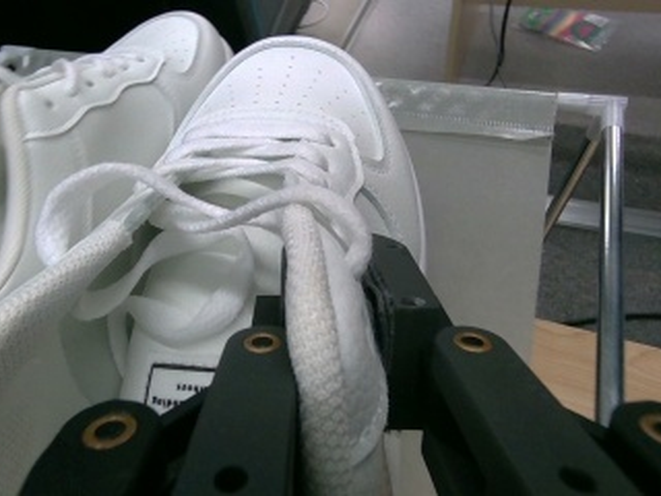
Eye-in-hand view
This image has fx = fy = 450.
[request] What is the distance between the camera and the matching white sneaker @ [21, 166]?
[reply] The matching white sneaker @ [21, 166] sits about 6.0 inches away.
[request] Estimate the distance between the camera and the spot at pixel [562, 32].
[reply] Somewhere near 64.0 inches.
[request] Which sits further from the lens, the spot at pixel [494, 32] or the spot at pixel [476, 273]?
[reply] The more distant is the spot at pixel [494, 32].
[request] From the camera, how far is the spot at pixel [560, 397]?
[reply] Roughly 14.2 inches.
